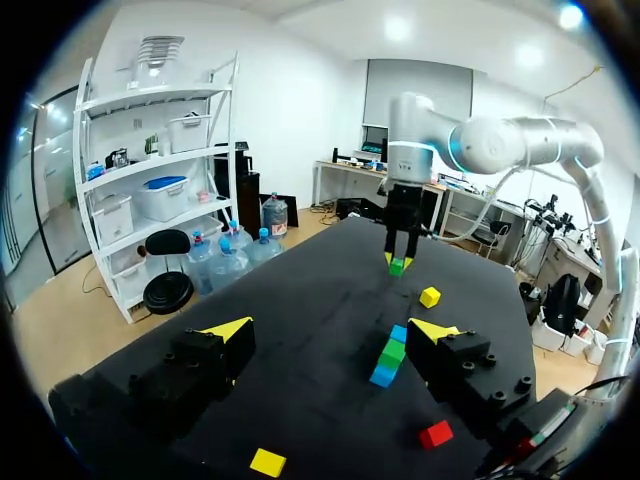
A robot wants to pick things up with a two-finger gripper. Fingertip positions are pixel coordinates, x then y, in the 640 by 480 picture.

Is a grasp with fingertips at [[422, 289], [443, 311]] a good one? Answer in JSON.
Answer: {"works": true}

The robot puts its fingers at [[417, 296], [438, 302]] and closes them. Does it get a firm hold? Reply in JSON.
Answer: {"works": true}

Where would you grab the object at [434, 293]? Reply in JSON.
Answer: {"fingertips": [[414, 299], [440, 302]]}

